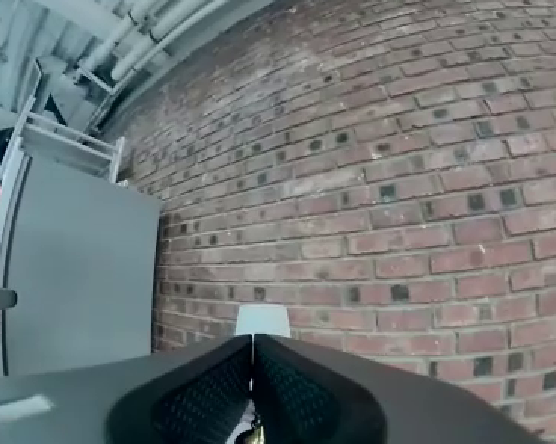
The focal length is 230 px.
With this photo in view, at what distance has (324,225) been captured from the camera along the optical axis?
59.1cm

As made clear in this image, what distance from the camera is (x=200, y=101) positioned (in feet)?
3.20

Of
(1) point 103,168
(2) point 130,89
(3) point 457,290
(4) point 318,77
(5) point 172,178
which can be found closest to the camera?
(3) point 457,290

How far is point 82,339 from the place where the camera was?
1.623 feet

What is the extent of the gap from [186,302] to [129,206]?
0.41 metres

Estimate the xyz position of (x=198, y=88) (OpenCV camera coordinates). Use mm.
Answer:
(-389, -683, 1014)

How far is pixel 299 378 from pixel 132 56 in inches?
67.07

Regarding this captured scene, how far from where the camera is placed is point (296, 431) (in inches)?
2.74

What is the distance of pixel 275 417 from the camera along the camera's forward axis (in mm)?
83

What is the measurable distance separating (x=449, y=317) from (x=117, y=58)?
84.89 inches

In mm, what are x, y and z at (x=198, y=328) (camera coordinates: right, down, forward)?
(-267, 368, 707)

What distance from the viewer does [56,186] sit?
1.602 ft

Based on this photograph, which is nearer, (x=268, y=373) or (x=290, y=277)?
(x=268, y=373)

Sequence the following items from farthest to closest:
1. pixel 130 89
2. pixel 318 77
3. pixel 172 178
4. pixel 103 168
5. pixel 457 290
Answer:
pixel 130 89
pixel 103 168
pixel 172 178
pixel 318 77
pixel 457 290

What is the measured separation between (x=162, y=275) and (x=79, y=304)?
1.177 feet

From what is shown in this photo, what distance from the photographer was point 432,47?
1.725 ft

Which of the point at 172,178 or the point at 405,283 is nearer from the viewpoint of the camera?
the point at 405,283

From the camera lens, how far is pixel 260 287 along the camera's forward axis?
0.64 metres

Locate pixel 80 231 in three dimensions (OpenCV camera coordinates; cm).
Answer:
(-59.9, 3.0, 54.9)

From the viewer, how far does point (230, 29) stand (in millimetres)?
1026

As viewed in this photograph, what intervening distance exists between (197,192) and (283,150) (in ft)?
1.24

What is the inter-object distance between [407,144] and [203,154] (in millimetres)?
722

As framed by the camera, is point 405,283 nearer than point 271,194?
Yes
